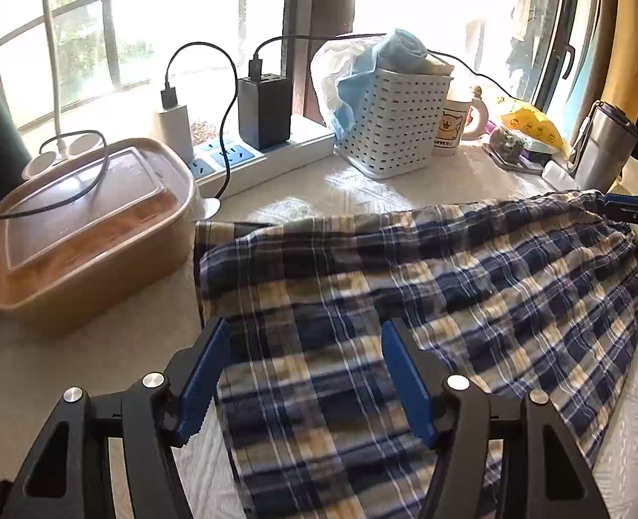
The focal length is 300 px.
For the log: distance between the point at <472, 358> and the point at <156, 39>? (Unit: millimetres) 1853 millimeters
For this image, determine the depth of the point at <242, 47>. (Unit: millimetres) 1384 millimeters
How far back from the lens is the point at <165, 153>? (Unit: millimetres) 189 millimeters
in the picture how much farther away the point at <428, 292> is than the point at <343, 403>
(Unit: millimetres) 40 millimeters
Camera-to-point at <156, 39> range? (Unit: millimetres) 1092 millimeters
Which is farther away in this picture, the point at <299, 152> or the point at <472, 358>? The point at <299, 152>
